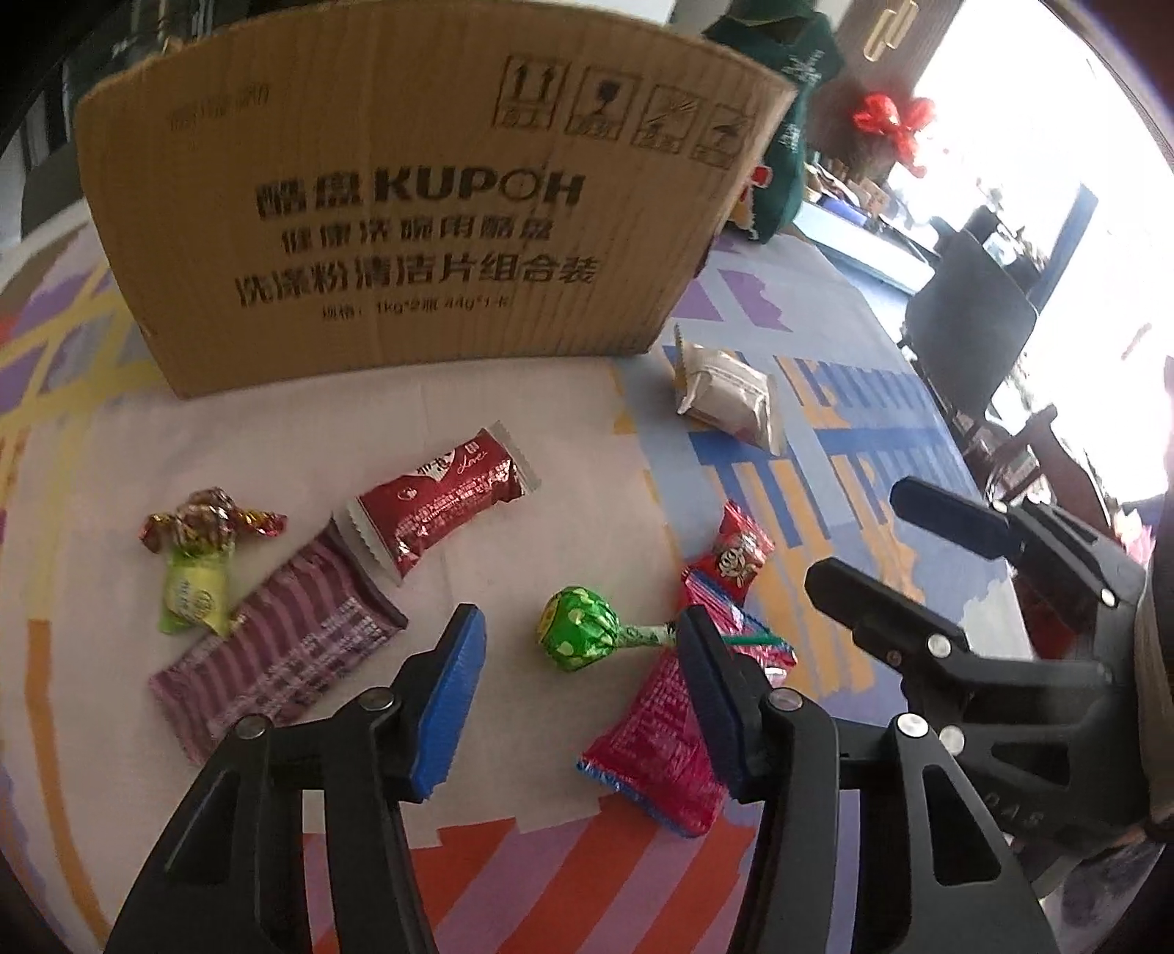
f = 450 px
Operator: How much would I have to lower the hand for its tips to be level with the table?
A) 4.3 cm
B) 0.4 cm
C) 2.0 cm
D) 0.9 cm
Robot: C
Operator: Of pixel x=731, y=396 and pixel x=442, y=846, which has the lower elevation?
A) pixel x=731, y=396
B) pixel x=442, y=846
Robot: B
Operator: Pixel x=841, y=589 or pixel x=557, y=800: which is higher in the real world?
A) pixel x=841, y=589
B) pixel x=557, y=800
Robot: A
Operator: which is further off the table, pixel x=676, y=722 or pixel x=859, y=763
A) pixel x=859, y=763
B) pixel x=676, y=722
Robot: A
